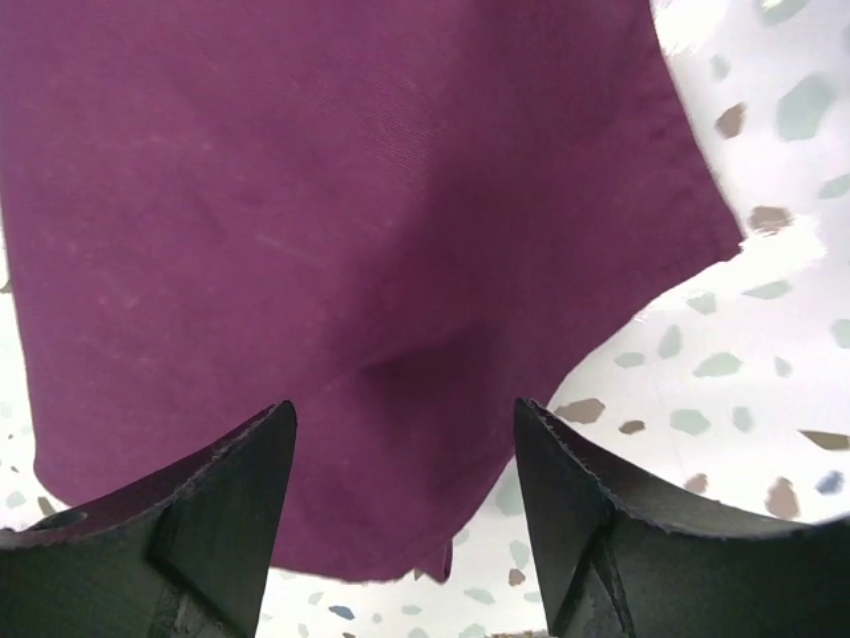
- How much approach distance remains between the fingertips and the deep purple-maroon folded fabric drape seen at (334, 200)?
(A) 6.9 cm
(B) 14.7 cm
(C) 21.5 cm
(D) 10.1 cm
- A
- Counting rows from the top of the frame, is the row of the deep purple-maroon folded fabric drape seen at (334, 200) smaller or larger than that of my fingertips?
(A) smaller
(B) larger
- A
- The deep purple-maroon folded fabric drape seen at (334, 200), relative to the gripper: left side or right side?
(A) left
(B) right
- A
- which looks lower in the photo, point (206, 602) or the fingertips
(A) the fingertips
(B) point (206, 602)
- B
